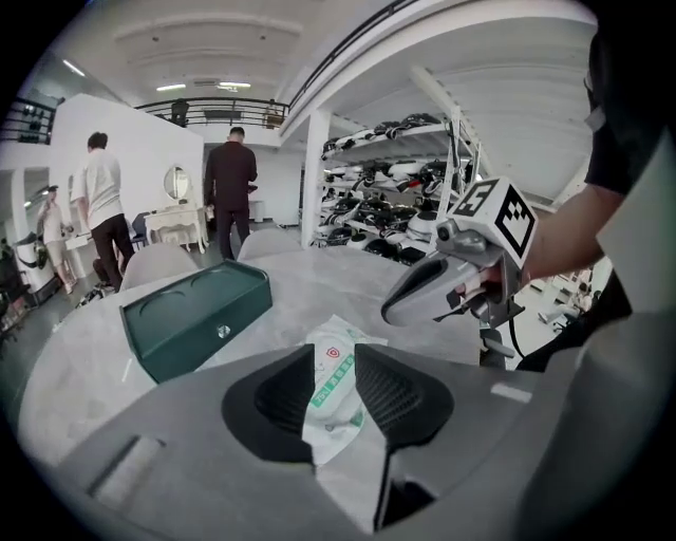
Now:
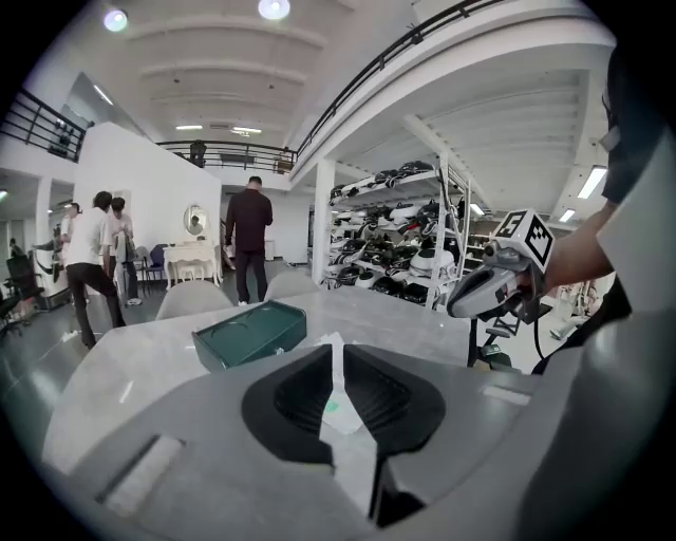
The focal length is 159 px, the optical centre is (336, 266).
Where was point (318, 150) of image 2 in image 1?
[311, 101]
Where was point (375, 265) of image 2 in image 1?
[369, 226]
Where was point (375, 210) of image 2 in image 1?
[372, 165]
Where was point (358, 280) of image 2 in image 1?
[350, 242]
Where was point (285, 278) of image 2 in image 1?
[260, 236]
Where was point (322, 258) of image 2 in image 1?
[312, 218]
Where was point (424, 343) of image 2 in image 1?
[426, 321]
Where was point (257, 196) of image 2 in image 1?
[238, 148]
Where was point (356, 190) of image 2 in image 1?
[352, 142]
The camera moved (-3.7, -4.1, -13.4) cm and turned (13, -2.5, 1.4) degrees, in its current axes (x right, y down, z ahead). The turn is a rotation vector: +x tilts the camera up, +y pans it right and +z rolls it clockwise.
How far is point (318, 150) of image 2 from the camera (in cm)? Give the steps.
Match in image 1: (311, 101)
Lens distortion: too large to triangulate
Depth by eye ≈ 268.9 cm
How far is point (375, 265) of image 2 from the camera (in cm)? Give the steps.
Match in image 1: (369, 226)
Lens distortion: small
Corrected for the turn = (369, 226) rotated by (-13, 2.5, -1.4) degrees = (375, 262)
Shift in y = 262 − 265 = -3 px, too small to triangulate
Depth by eye ≈ 170.3 cm
